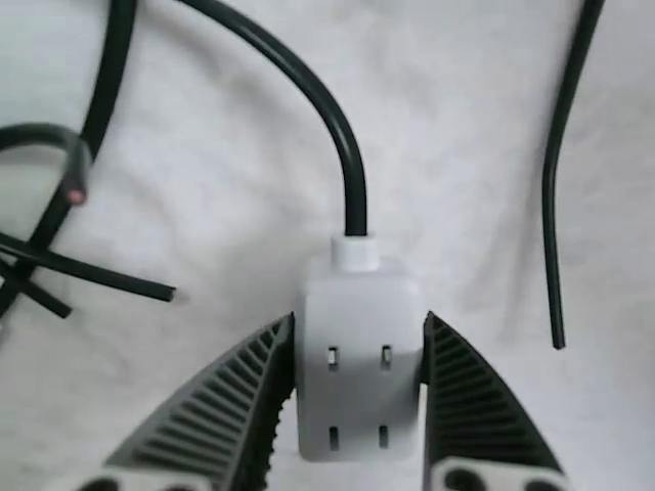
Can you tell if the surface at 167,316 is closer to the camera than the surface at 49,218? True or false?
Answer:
false
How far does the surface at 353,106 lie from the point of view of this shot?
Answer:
0.121 m
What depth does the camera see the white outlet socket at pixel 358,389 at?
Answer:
0.108 m
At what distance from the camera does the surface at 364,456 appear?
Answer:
0.111 m
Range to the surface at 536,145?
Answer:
0.127 m
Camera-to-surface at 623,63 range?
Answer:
0.118 m
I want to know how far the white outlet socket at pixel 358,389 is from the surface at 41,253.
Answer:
0.099 m
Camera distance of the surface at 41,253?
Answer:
0.134 m
